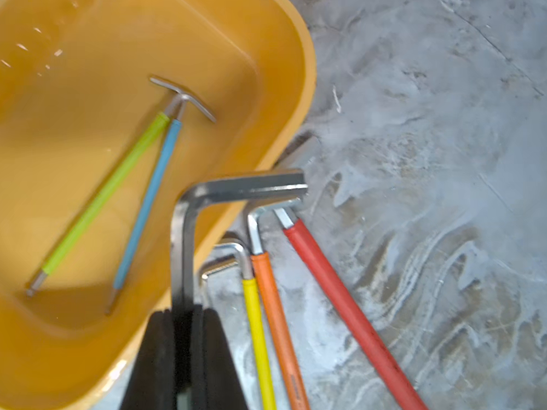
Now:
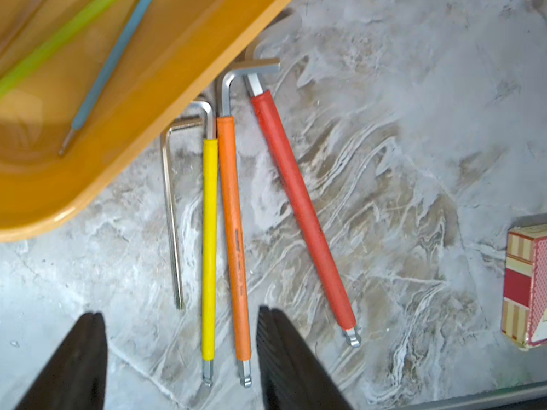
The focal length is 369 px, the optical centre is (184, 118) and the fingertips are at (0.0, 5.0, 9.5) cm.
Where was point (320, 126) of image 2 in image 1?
[371, 244]
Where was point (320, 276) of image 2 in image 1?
out of view
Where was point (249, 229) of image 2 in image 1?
[310, 370]
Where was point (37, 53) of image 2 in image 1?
[79, 223]
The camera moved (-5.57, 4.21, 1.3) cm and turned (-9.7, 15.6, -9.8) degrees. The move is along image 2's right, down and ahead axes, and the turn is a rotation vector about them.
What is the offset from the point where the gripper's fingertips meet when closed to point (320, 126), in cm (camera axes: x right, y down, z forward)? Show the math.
Match in image 1: (371, 244)
Lens distortion: small
With the camera's turn undone = (371, 244) rotated by (9.7, -15.6, 9.8) degrees = (237, 188)
Parallax in x = 237 - 320 = -83 px
Pixels from centre = 237 - 184 = 53 px
Depth = (focal length * move right - pixels from centre * move ahead) / parallax = (369 * (-5.57) - 53 * 1.3) / (-83) = (-2055.33 - 68.9) / (-83) = -2124.23 / (-83) = 25.6 cm
Right of the camera = (x - centre x) * depth / focal length = (320 - 184) * 25.6 / 369 = 9.4 cm
Down from the camera = (y - centre y) * depth / focal length = (126 - 118) * 25.6 / 369 = 0.6 cm
From the fingertips = (right, down, depth) - fingertips = (9.4, 0.6, 25.6) - (0.0, 5.0, 9.5) = (9.4, -4.4, 16.1) cm
Between the fingers? no
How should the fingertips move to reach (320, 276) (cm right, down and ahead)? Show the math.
Match in image 1: out of view, so can't triangulate
Depth ~ 26.8 cm
Right of the camera ~ 9.9 cm
Down from the camera ~ 10.7 cm
From the fingertips = (right, down, depth) - fingertips = (9.9, 10.7, 26.8) - (0.0, 5.0, 9.5) = (9.9, 5.7, 17.3) cm
Between the fingers? no
